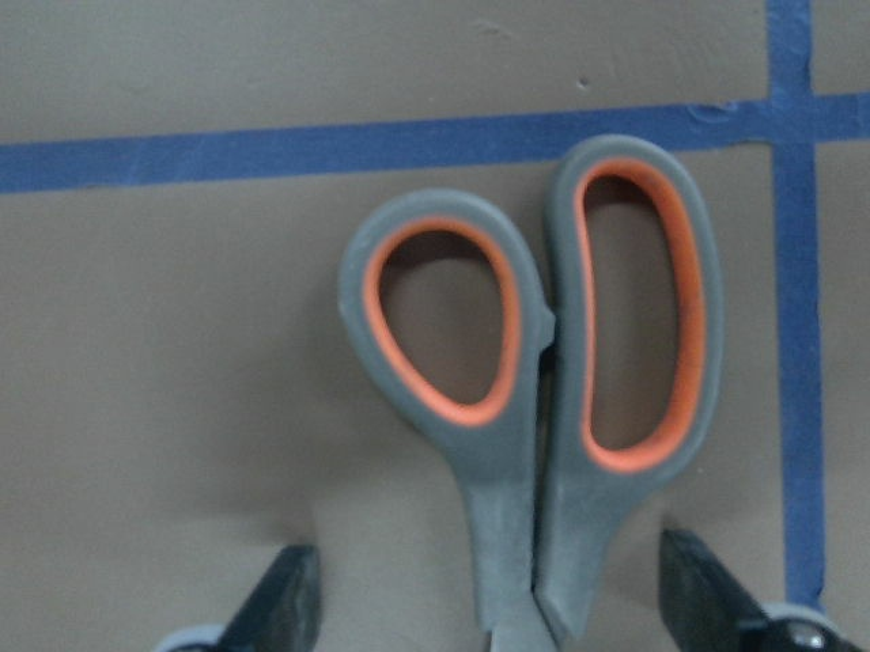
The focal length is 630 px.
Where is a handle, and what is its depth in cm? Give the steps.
Pixel: (596, 482)
Opposite edges: (555, 385), (717, 389)
Span in the image = sqrt((717 - 555)**2 + (389 - 385)**2) = 162 px
Real span ~ 3.6 cm
Depth = focal length * real span / span in the image = 630 * 3.6 / 162 = 14.0 cm
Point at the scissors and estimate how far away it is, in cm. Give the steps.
Pixel: (541, 533)
Opposite edges: (434, 443), (720, 314)
Span in the image = sqrt((720 - 434)**2 + (443 - 314)**2) = 314 px
Real span ~ 6.8 cm
Depth = focal length * real span / span in the image = 630 * 6.8 / 314 = 13.6 cm
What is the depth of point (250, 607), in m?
0.118
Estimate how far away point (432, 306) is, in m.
0.138
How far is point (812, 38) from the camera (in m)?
0.136
